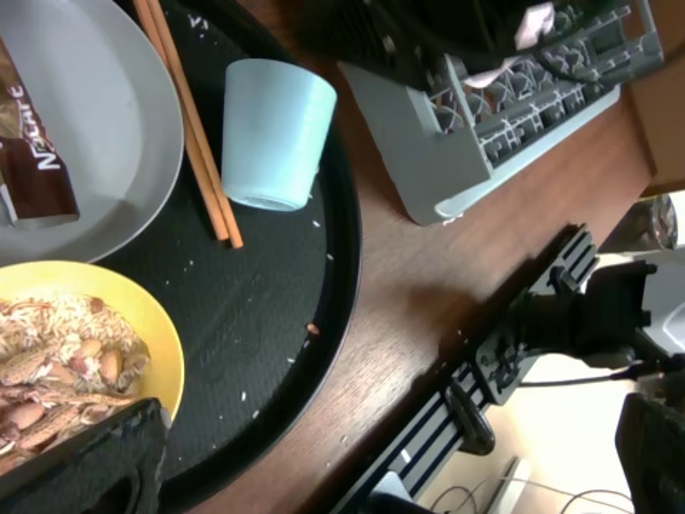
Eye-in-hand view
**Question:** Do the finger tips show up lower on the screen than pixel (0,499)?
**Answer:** No.

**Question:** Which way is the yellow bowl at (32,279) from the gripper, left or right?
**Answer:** In this image, the yellow bowl at (32,279) sits on the gripper's left.

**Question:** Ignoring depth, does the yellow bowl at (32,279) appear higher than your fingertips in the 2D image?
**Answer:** Yes.

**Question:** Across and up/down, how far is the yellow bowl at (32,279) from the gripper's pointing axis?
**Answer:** To center the yellow bowl at (32,279) on the tool axis, the gripper moves 181 millimetres left and 38 millimetres down.

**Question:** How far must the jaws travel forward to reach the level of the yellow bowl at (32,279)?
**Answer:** The approach depth from the fingertips to the yellow bowl at (32,279) is about 130 millimetres.

